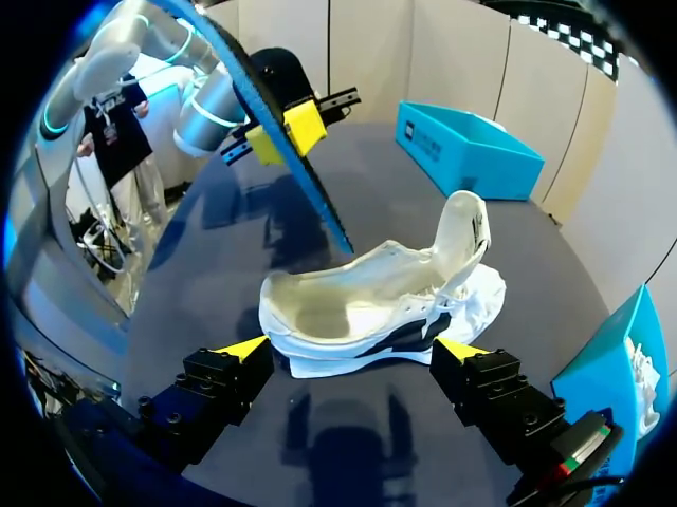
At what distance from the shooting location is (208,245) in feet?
1.11

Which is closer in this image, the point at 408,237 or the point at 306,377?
the point at 306,377

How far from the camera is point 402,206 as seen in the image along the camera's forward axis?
0.41 metres

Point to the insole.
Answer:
(277,120)

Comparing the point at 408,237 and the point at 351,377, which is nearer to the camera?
the point at 351,377

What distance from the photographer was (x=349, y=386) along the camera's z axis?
21.3 cm

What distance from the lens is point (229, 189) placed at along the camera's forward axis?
457 millimetres

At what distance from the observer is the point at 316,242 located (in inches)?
13.68

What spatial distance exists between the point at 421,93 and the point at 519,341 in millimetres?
1910

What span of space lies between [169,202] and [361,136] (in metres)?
2.35

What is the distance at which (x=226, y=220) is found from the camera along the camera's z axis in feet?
1.26

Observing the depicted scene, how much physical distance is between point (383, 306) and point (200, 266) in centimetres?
29.9

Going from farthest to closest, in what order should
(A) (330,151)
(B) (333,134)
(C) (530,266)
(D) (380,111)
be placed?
1. (D) (380,111)
2. (B) (333,134)
3. (A) (330,151)
4. (C) (530,266)

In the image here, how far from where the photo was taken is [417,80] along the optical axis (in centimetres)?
130.8

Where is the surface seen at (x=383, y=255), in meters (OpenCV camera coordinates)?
(0.026, -0.004, 0.192)

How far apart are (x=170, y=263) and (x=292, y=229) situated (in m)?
0.25

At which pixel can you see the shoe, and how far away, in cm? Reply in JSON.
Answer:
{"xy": [370, 306], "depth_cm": 24.2}

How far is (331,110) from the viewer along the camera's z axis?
0.16m

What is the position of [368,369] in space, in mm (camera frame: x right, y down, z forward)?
(17, 121, 226)
